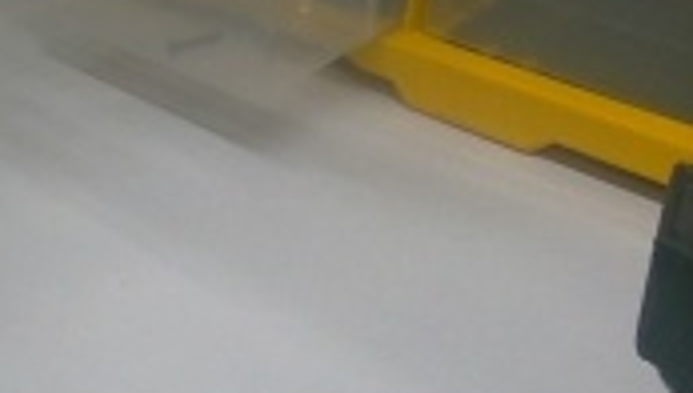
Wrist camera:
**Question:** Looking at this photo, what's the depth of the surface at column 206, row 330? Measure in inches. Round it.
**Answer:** About 9 in.

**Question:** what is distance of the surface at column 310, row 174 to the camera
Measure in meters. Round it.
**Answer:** About 0.30 m.

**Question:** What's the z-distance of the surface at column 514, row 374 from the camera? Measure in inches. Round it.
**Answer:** About 9 in.

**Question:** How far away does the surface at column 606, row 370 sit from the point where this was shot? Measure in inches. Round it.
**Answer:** About 9 in.

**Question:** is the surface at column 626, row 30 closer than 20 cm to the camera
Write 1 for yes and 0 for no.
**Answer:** 0

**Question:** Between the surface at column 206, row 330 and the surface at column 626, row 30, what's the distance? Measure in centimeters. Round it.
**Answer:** About 17 cm.

